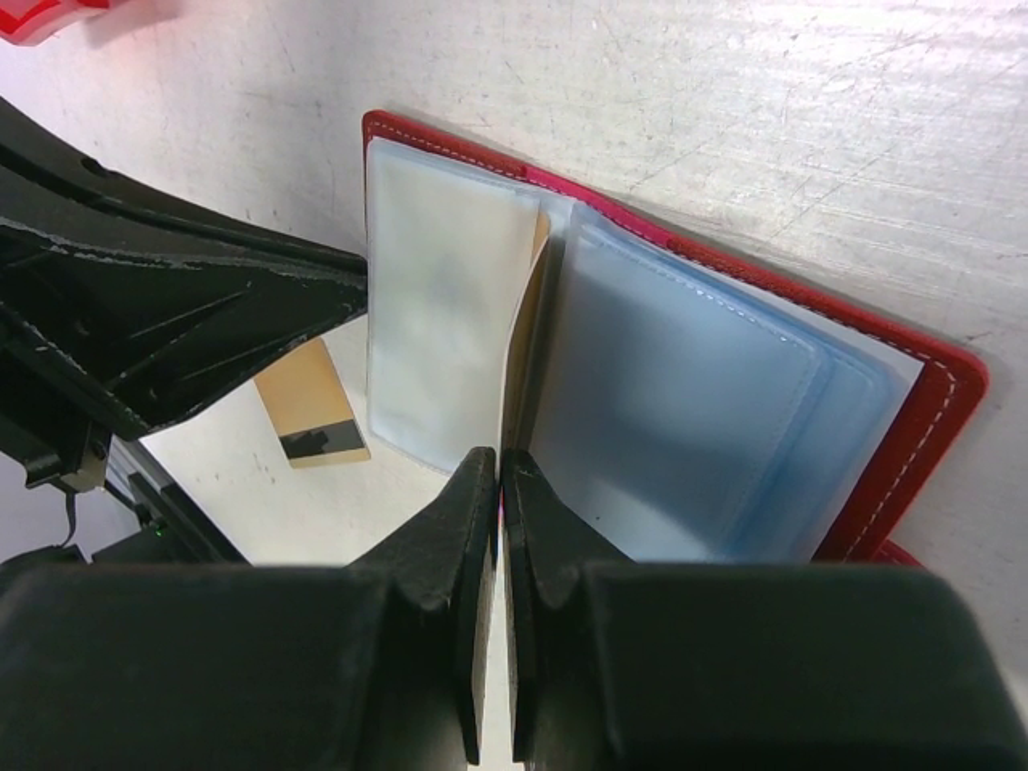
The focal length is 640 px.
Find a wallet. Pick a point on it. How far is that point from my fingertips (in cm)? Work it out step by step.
Where the fingertips would meet: at (498, 463), depth ≈ 14.9 cm
Wallet: at (718, 410), depth ≈ 12.6 cm
Forward = object depth - fingertip depth = 12.6 - 14.9 = -2.3 cm
Right of the fingertips ≈ 4.4 cm
Down from the fingertips ≈ -1.3 cm
Distance = √(forward² + right² + down²) = √((-2.3)² + 4.4² + (-1.3)²) = 5.1 cm
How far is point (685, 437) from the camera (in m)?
0.134
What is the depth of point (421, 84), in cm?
16.4
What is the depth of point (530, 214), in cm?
14.7
